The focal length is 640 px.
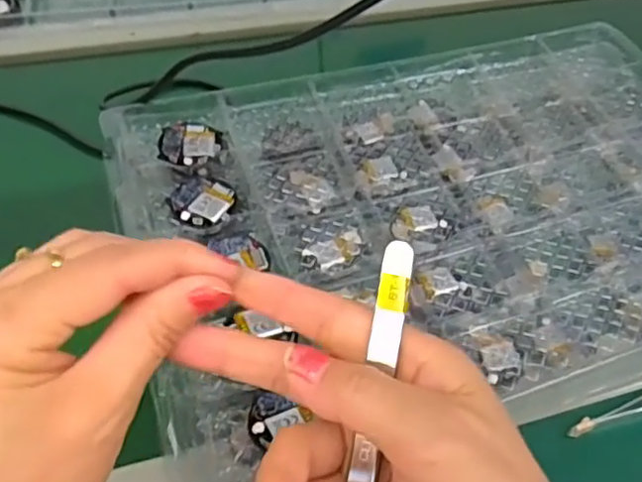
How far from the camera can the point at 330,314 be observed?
21.3cm

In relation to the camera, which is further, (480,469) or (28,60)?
(28,60)

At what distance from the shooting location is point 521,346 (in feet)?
1.221

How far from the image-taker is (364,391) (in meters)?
0.190

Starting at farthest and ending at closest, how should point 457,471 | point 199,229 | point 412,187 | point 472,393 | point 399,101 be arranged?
point 399,101, point 412,187, point 199,229, point 472,393, point 457,471

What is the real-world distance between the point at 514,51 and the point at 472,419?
45.0 centimetres

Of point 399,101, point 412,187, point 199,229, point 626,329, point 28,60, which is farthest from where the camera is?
point 28,60

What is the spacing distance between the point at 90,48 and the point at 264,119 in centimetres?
22.6

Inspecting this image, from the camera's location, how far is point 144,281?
0.646ft

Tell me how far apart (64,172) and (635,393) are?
1.616ft

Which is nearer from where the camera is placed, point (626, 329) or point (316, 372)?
point (316, 372)

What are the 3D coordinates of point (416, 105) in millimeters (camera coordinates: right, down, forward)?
(80, -110, 524)

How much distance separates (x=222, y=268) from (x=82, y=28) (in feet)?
1.673

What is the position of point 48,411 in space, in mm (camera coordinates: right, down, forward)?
(-73, 46, 182)

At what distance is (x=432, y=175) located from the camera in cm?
48.1

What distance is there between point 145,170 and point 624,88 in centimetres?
39.2

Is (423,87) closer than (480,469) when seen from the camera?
No

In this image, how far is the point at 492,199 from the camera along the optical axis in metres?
0.461

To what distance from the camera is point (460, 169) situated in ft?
1.581

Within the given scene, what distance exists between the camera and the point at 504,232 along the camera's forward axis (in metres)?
0.440

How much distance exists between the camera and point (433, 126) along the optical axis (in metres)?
0.512

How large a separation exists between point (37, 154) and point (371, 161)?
0.292m

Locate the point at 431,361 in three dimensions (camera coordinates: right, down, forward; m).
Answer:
(0.036, 0.039, 0.201)
